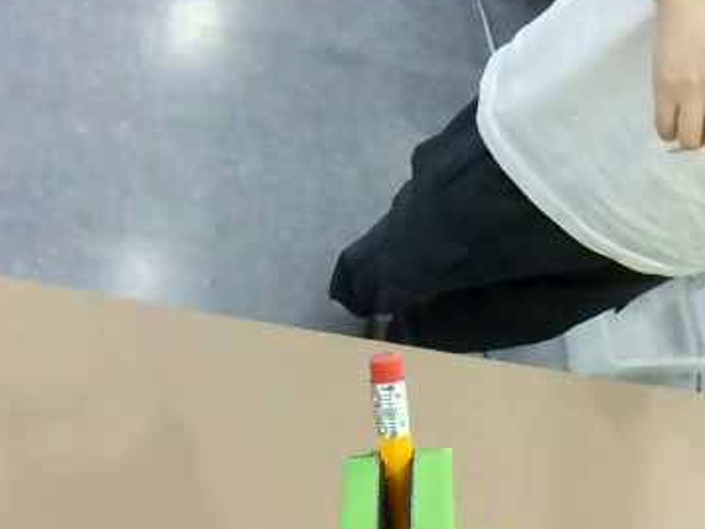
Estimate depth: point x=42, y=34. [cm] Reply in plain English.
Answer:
Roughly 152.7 centimetres.
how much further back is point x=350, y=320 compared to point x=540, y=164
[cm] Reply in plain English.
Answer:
The gap is 89.4 centimetres.
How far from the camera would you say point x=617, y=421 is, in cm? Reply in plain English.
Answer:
About 56.3 centimetres.
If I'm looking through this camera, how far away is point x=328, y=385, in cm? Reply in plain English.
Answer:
Depth: 48.2 centimetres.
